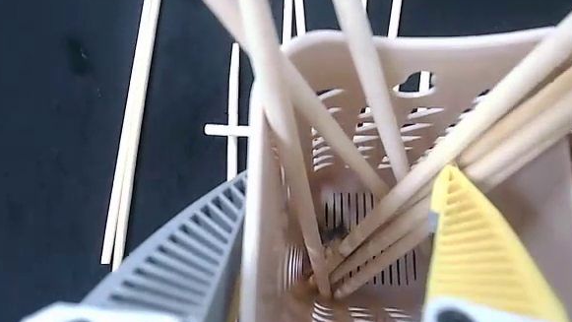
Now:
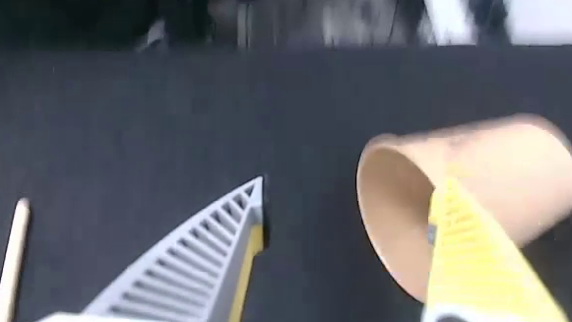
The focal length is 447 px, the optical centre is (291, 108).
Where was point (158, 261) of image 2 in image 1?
on the gripper
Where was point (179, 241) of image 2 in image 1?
on the gripper
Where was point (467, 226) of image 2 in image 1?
on the gripper
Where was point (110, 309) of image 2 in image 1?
on the gripper
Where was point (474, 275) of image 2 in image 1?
on the gripper
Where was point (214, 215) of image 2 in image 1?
on the gripper
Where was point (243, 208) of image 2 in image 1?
on the gripper
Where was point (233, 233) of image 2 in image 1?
on the gripper
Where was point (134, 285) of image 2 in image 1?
on the gripper
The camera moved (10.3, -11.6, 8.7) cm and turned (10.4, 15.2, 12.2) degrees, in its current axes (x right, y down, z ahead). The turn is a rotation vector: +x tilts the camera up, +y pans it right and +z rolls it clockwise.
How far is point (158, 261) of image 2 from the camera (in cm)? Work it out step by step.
Same point in image 1: it moves with the camera, so can't triangulate
Estimated depth: about 9.3 cm
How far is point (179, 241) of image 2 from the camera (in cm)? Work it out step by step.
Same point in image 1: it moves with the camera, so can't triangulate
Estimated depth: about 10.0 cm
